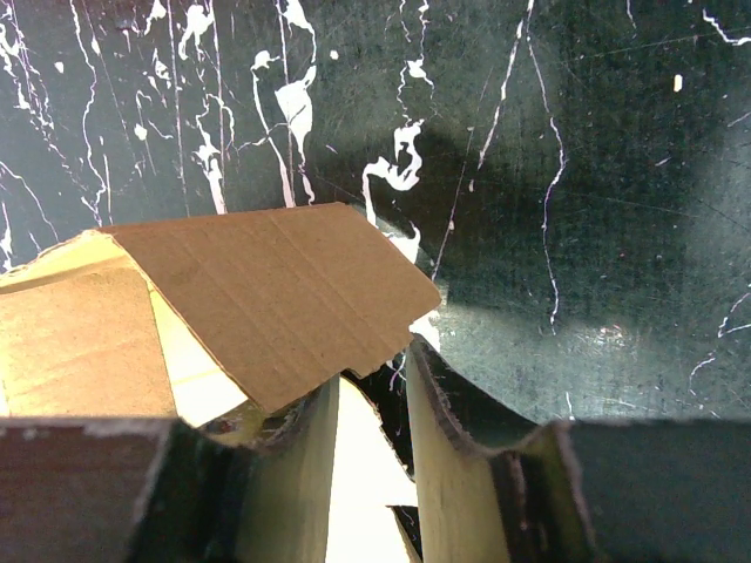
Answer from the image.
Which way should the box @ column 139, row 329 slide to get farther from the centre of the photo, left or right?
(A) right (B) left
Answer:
B
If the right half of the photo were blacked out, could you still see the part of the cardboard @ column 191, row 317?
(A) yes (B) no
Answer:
A
